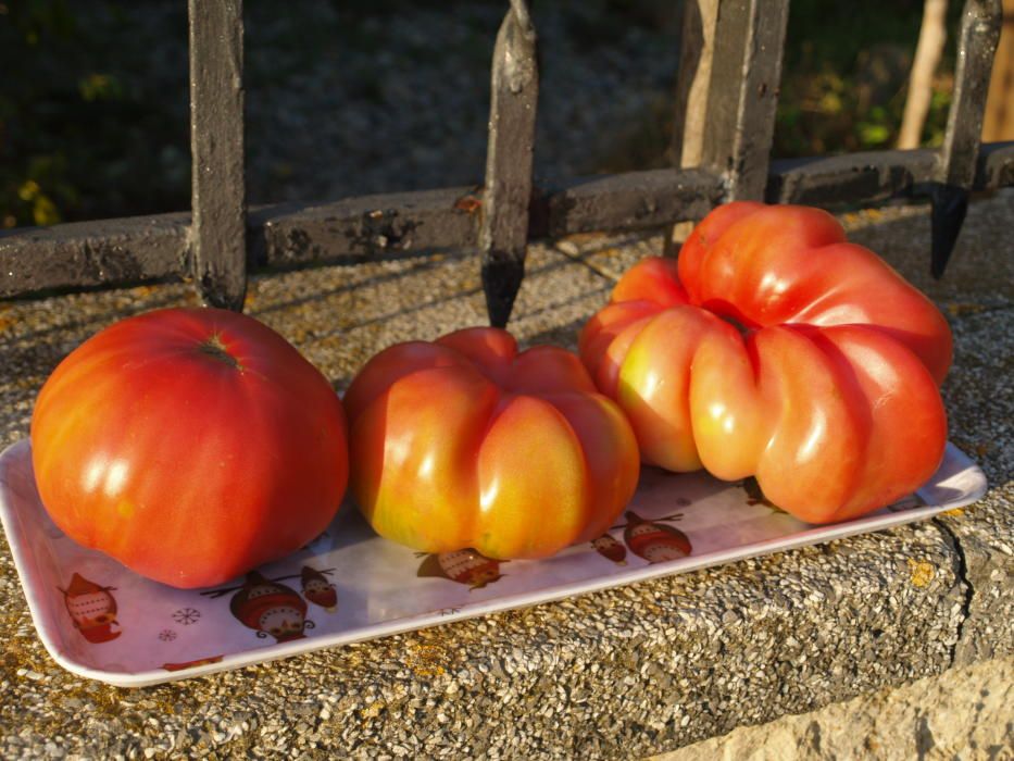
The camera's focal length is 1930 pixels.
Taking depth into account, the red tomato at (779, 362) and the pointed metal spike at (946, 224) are 9.7 inches apart.
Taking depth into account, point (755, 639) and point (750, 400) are 3.4 inches apart.
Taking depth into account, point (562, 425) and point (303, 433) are 3.6 inches apart.
